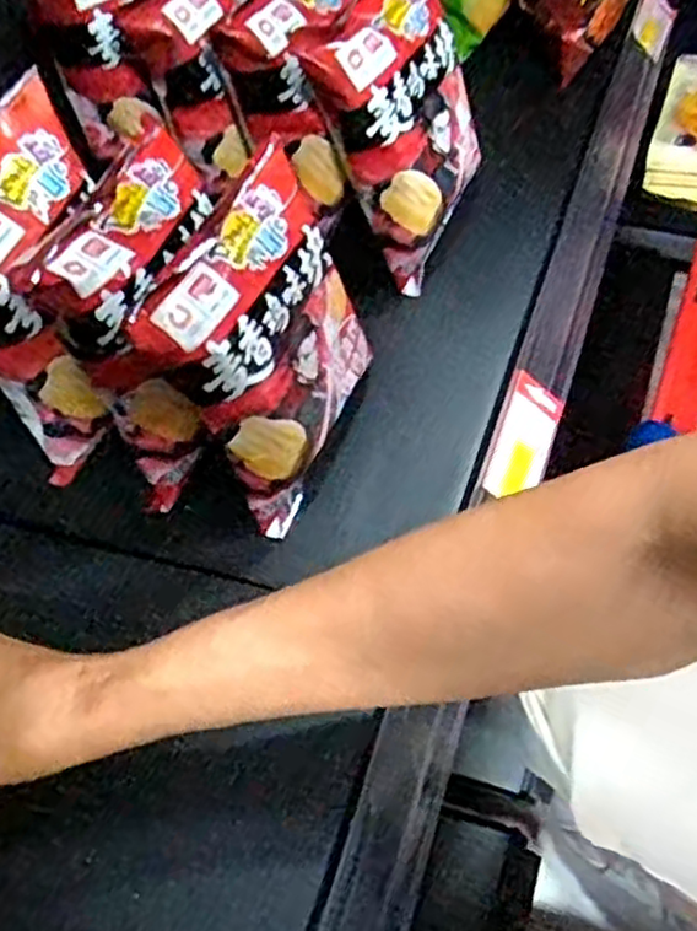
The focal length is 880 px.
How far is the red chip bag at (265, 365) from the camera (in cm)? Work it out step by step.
Opposite edges: (273, 143), (280, 538)
Actual size ≈ 21.0 cm
Apparent size = √((280 − 273)² + (538 − 143)²) = 395 px
Distance from the camera = focal length × actual size / apparent size = 880 × 21.0 / 395 = 46.8 cm
